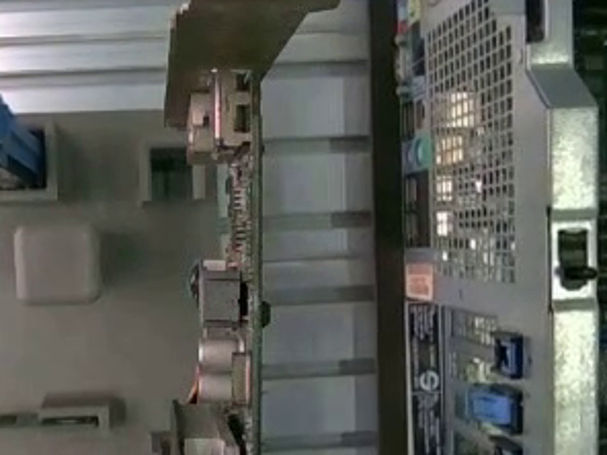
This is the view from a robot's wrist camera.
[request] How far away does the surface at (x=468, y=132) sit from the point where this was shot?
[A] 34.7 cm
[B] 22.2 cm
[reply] [A]
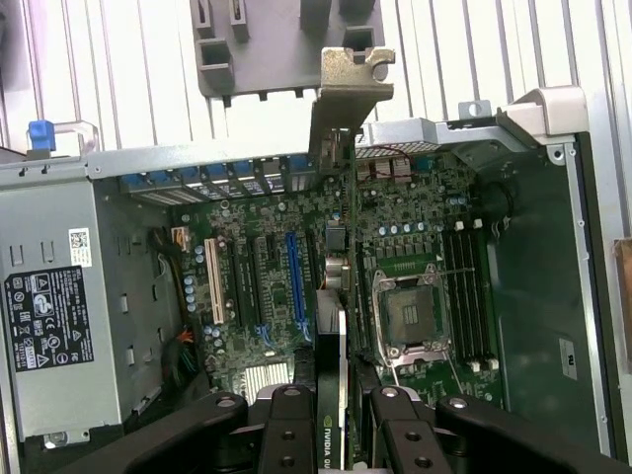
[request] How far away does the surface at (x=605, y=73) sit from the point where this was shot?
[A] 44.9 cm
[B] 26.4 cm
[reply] [A]
